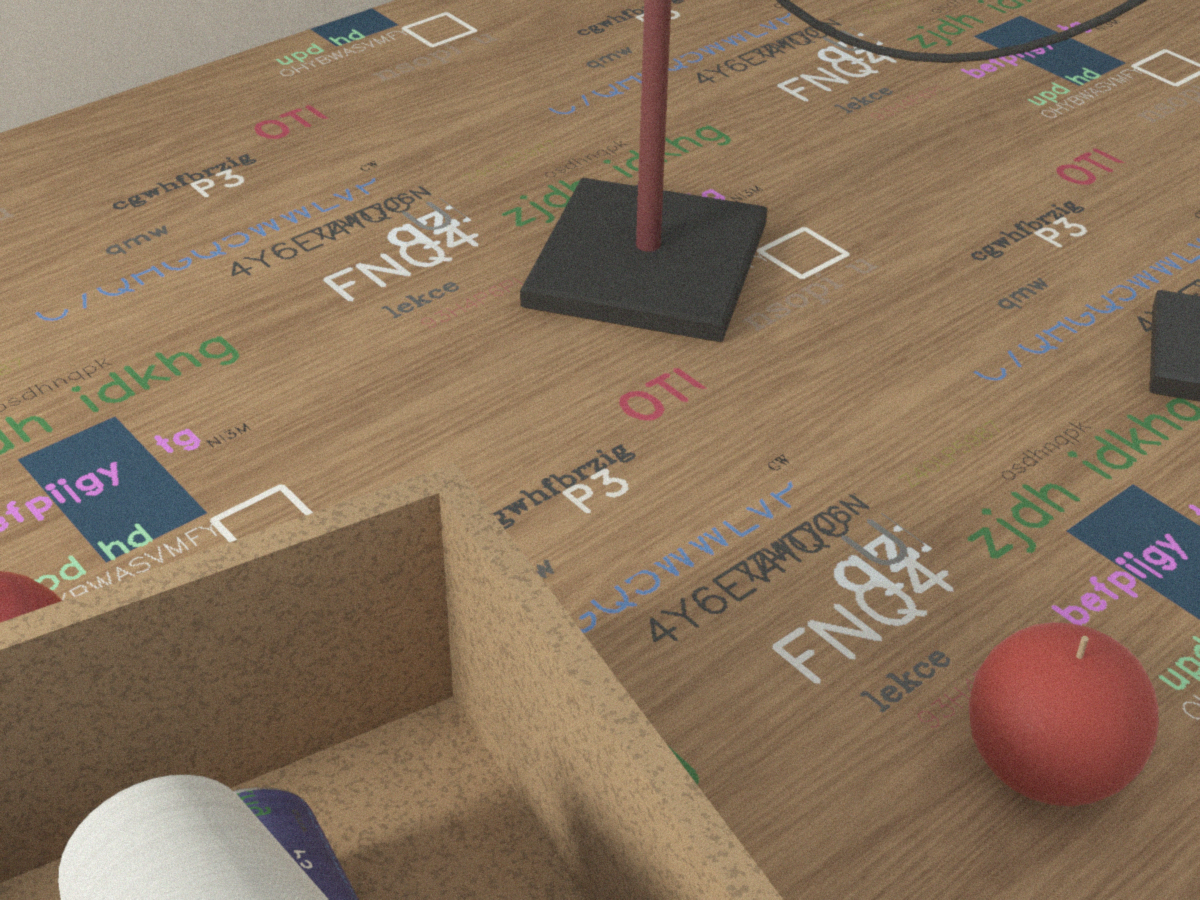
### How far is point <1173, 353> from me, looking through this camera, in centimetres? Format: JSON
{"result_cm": 86.2}

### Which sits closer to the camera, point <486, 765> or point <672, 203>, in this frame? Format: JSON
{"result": "point <486, 765>"}

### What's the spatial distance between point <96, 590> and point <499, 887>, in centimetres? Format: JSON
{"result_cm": 18.8}

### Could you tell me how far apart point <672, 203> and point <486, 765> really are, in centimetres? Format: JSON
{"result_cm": 41.7}

